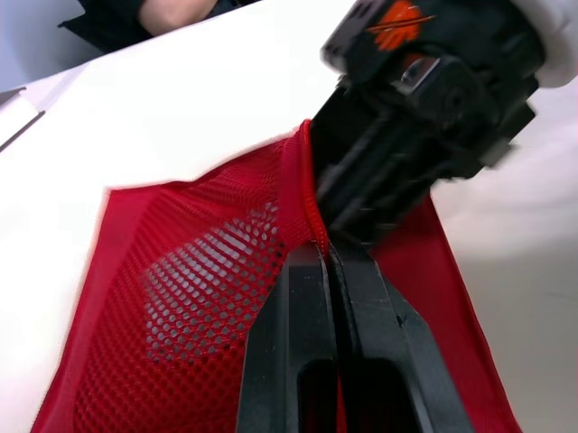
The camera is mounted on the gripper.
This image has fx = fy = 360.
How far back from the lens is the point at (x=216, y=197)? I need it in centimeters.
roughly 17.0 centimeters
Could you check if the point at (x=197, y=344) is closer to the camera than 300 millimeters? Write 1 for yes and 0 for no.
1
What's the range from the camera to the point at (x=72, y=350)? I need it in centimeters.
roughly 16.1 centimeters
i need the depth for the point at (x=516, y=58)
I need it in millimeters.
roughly 89 millimeters
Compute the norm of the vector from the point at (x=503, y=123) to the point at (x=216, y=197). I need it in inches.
roughly 4.7 inches
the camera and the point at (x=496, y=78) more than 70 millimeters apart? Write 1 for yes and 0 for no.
1
